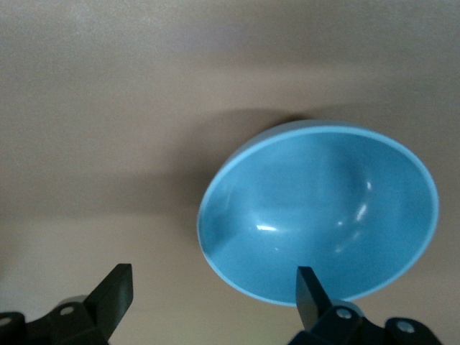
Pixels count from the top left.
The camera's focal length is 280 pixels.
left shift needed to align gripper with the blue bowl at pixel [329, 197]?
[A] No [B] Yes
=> [A]
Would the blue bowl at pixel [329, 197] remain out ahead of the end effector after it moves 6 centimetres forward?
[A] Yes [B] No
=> [B]
